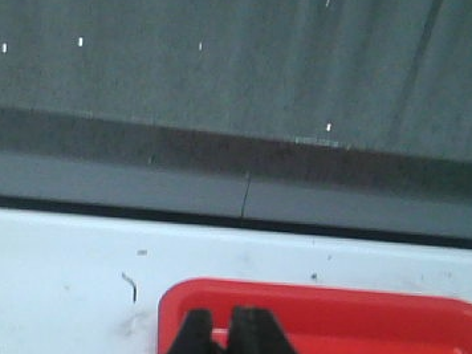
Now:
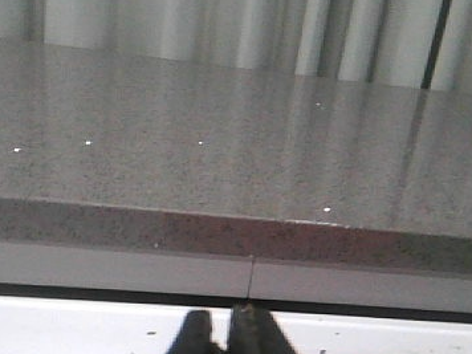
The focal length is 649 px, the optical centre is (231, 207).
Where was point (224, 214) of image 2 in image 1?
[220, 131]
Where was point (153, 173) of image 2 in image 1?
[147, 80]
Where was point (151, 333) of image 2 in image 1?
[142, 252]
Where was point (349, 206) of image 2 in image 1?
[352, 123]
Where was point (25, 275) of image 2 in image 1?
[14, 184]
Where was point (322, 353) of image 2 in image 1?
[314, 277]
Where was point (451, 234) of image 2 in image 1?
[454, 159]
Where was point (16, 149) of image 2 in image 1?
[4, 47]
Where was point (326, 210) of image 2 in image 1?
[328, 127]
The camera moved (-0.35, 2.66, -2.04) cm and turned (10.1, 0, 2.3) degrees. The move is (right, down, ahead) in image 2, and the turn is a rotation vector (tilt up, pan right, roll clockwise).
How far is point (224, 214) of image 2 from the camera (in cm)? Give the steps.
Same point in image 1: (220, 131)
Lens distortion: small
Corrected for the turn = (220, 131) rotated by (-10.1, 0, -2.3) degrees = (219, 246)
Disparity in y = 246 - 214 = 32 px
Pixels from centre = 246 - 207 = 39 px
Depth = (focal length × move down - pixels from centre × move ahead) / disparity = (649 × 2.66 - 39 × (-2.04)) / 32 = (1726.34 - (-79.56)) / 32 = 1805.9 / 32 = 56.4 cm
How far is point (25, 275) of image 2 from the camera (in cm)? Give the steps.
Same point in image 1: (14, 184)
Lens distortion: small
Corrected for the turn = (14, 184) rotated by (-10.1, 0, -2.3) degrees = (13, 308)
Disparity in y = 308 - 275 = 33 px
Pixels from centre = 308 - 207 = 101 px
Depth = (focal length × move down - pixels from centre × move ahead) / disparity = (649 × 2.66 - 101 × (-2.04)) / 33 = (1726.34 - (-206.04)) / 33 = 1932.38 / 33 = 58.6 cm
